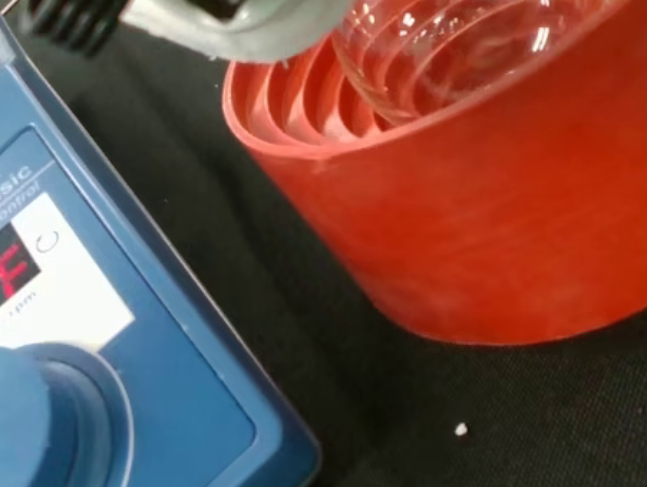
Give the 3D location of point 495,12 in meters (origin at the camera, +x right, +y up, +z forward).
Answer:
(0.029, 0.040, 0.149)

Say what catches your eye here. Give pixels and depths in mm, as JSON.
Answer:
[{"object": "flask", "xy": [469, 17], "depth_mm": 150}]

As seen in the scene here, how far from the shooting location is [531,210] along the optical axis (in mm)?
127

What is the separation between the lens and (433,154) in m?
0.122

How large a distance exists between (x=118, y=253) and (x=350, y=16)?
0.058 m

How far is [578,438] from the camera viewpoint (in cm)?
12.9

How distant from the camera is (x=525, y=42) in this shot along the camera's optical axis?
148 mm

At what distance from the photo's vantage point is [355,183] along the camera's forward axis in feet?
0.430

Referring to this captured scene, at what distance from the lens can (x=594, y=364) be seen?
0.137 metres

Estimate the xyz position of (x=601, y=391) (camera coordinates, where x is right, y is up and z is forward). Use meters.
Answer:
(0.042, -0.023, 0.133)

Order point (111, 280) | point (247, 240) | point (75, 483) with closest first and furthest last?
point (75, 483)
point (111, 280)
point (247, 240)

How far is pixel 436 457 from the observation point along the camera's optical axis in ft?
0.462

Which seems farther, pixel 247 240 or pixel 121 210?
pixel 247 240

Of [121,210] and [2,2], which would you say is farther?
[2,2]

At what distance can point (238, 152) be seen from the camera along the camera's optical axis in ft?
0.833

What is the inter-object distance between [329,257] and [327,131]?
4.0 centimetres

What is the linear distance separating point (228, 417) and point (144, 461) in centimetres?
1.4

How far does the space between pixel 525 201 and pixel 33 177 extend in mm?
98
